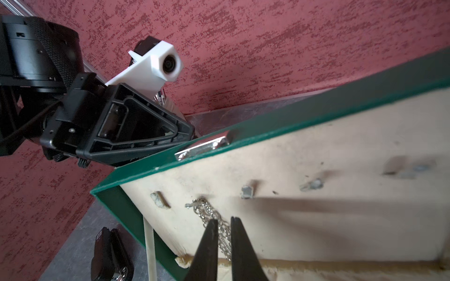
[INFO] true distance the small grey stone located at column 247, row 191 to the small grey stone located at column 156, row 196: 7.9cm.
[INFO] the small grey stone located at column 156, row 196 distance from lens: 13.2cm.
